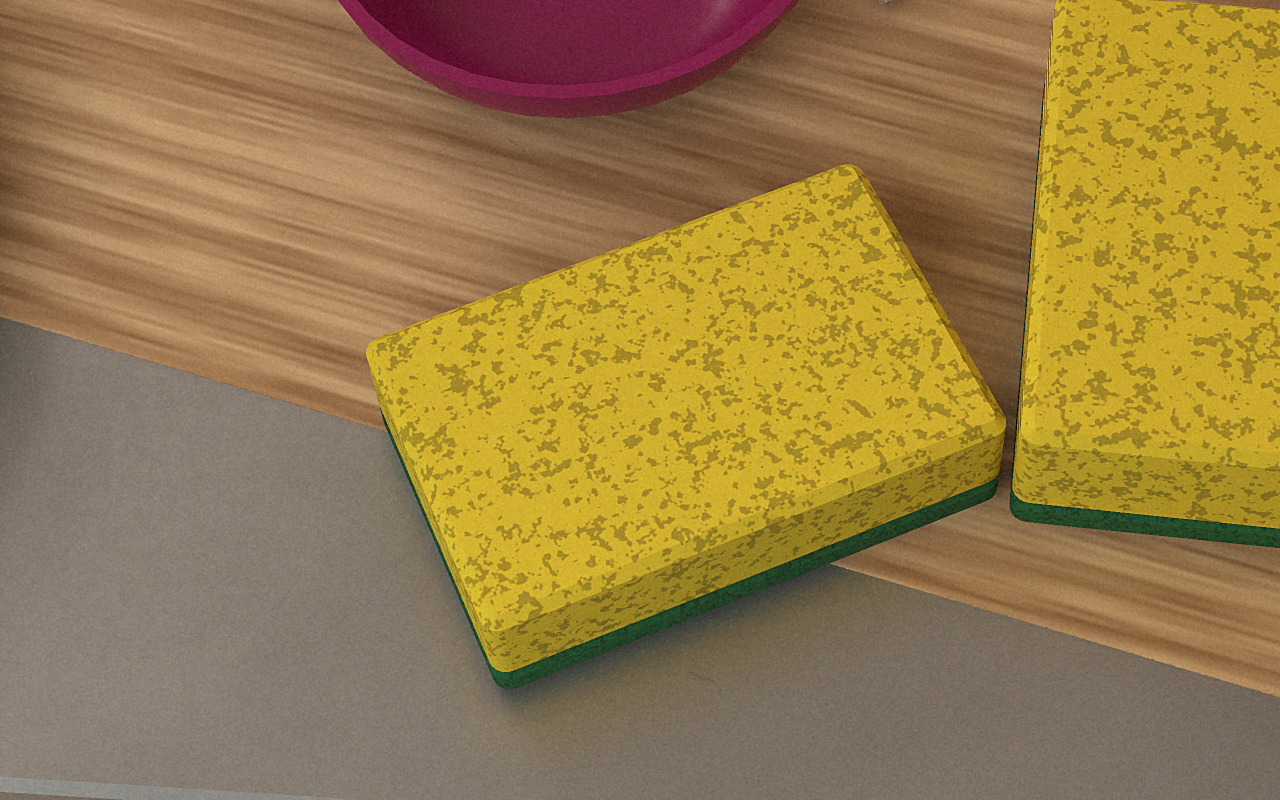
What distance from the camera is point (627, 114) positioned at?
50.8 centimetres

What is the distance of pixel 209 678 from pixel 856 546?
0.115 meters

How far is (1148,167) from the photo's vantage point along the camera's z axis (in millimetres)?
458

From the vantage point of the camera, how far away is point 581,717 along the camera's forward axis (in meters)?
0.442

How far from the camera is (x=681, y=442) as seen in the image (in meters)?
0.439

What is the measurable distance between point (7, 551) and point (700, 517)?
12.8cm

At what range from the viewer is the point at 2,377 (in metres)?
0.483

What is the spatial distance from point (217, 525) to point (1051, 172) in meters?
0.162

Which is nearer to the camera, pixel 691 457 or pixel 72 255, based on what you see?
pixel 691 457

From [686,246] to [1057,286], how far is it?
66mm

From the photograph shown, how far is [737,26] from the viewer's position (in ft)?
1.655

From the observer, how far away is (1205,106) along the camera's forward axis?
0.465 meters

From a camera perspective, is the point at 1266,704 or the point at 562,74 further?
the point at 562,74

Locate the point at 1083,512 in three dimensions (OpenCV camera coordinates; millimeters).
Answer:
(78, 20, 451)

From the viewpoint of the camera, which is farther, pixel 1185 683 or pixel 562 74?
pixel 562 74

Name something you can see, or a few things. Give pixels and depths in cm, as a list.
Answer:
- sponge (685,422): 44.1 cm

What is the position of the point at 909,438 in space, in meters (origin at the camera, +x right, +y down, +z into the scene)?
(0.046, 0.007, 0.437)

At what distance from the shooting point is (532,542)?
1.411 feet
